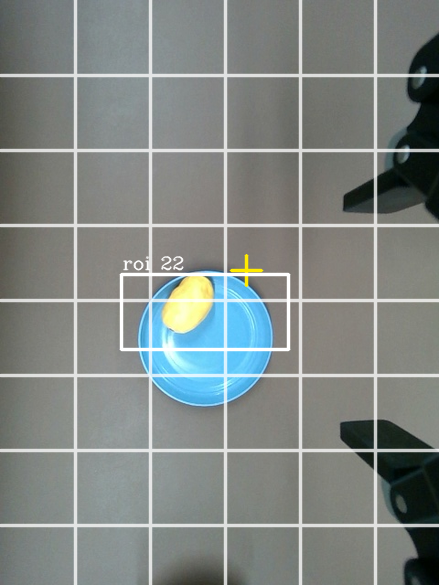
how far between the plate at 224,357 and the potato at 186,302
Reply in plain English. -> The distance of the plate at 224,357 from the potato at 186,302 is about 115 millimeters.
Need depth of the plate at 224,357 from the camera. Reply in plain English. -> The camera sees the plate at 224,357 at a depth of 543 millimeters.
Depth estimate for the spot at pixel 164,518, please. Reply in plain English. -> The distance from the camera to the spot at pixel 164,518 is 532 millimeters.
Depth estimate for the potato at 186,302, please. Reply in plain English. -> The potato at 186,302 appears at a camera distance of 486 millimeters.
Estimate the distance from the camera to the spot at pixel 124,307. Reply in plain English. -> The range from the camera to the spot at pixel 124,307 is 530 millimeters.
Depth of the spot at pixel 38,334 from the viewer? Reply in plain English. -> The distance from the camera to the spot at pixel 38,334 is 512 millimeters.
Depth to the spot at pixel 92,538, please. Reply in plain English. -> The image puts the spot at pixel 92,538 at a depth of 516 millimeters.
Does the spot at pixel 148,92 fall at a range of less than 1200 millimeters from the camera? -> yes
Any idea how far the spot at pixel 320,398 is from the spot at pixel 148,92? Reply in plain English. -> The estimated distance from the spot at pixel 148,92 to the spot at pixel 320,398 is 552 millimeters.
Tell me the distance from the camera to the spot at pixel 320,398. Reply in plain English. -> From the lens, the spot at pixel 320,398 is about 569 millimeters away.
